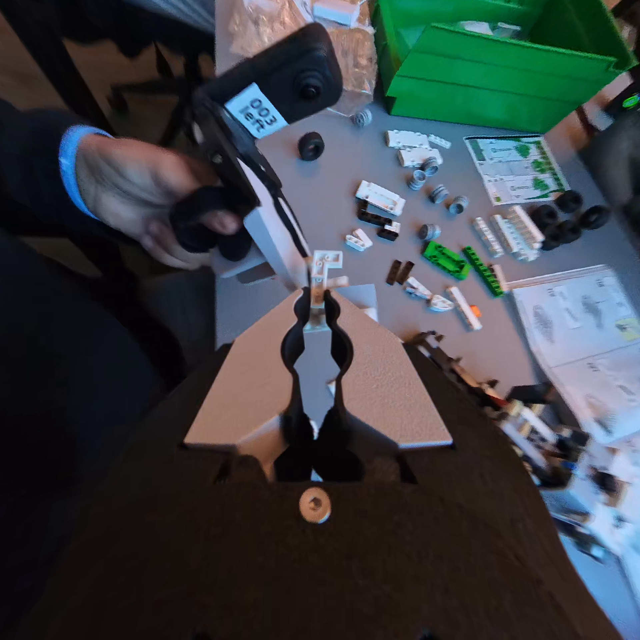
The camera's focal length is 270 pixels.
Looking at this photo, is point (52, 243) or point (108, 114) farther from where the picture was taken?
1: point (108, 114)
2: point (52, 243)
=> 1
distance camera point (228, 54)
1: 347 millimetres
2: 658 millimetres
=> 1
am i right that point (213, 88) is further from camera than point (19, 489)
1: No
2: Yes
=> 2
